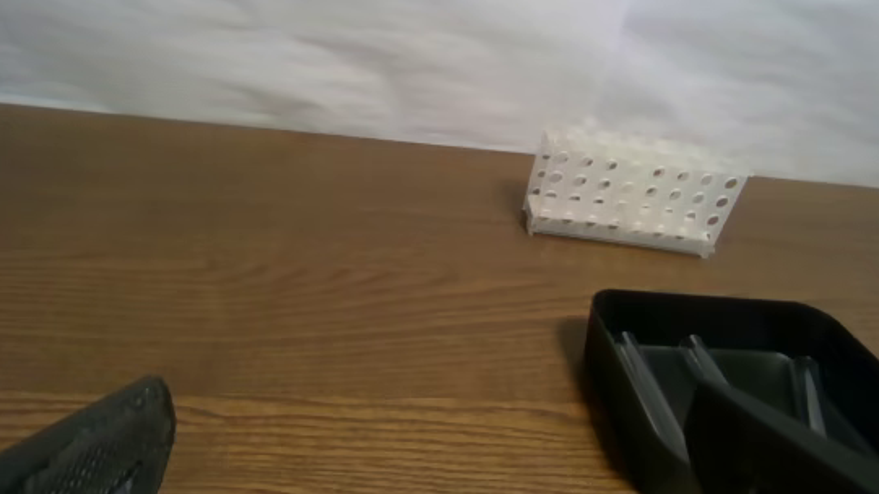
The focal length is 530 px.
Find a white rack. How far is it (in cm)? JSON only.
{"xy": [623, 189], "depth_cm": 48.0}
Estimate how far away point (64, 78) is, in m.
0.57
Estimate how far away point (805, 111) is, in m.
0.66
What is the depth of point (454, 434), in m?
0.30
